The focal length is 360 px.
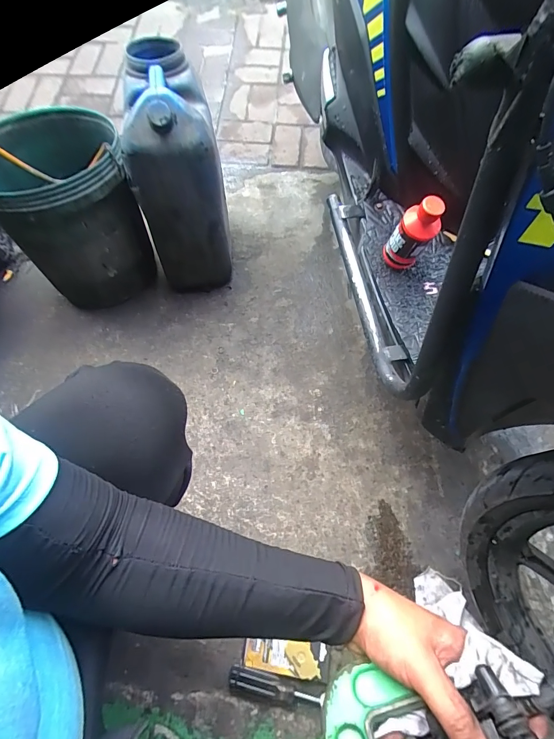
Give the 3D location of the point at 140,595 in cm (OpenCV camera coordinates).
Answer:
(-10.8, 17.9, 28.2)

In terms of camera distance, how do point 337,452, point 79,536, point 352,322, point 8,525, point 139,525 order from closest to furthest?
point 8,525 → point 79,536 → point 139,525 → point 337,452 → point 352,322

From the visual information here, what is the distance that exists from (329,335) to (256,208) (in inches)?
20.93

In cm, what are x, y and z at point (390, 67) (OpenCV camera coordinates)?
(17.0, -45.2, 53.3)

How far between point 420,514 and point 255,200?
100.3cm

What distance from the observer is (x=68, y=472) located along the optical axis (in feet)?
0.916

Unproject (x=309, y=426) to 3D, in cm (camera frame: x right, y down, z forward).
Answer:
(6.8, 12.1, 74.8)

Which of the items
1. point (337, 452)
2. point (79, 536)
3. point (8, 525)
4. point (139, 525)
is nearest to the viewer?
point (8, 525)

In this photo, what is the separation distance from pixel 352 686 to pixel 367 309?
44.3cm

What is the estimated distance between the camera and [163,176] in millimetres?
657

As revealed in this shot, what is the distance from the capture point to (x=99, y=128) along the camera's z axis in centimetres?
76.1

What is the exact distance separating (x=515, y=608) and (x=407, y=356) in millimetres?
394

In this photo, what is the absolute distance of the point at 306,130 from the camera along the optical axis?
1.335 meters

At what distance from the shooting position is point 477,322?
0.340 meters

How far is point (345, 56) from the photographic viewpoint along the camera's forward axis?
25.16 inches

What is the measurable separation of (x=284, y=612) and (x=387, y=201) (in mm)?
621

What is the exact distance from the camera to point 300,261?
994 mm

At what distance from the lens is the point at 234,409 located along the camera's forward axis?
775 mm

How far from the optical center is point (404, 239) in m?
0.521

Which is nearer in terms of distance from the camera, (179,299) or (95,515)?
(95,515)

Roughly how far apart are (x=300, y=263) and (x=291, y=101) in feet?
2.902

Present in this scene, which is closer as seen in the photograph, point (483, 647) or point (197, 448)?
point (483, 647)

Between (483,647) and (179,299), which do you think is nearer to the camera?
(483,647)
